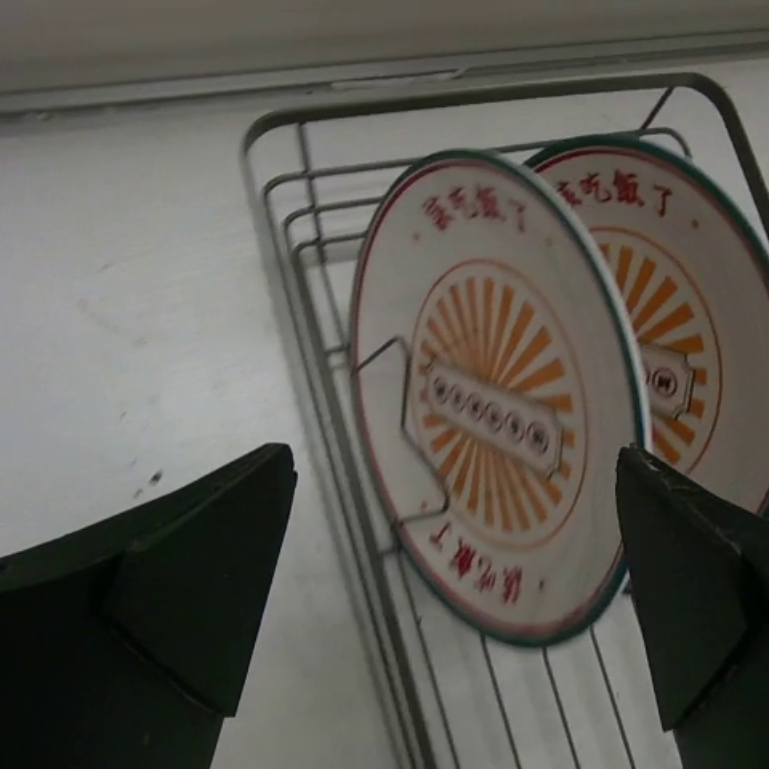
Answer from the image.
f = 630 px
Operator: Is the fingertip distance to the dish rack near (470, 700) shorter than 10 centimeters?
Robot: No
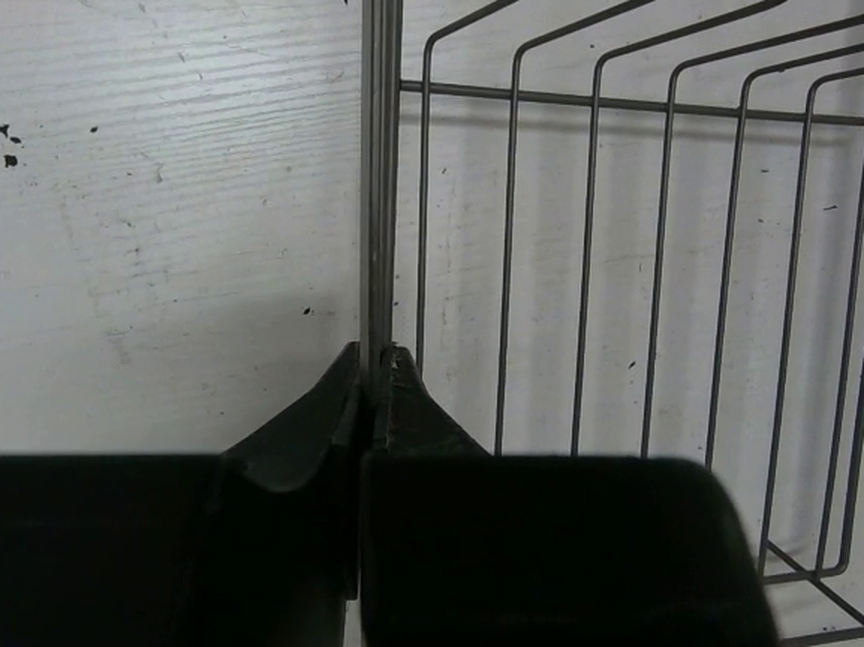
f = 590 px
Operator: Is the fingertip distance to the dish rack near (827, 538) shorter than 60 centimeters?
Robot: Yes
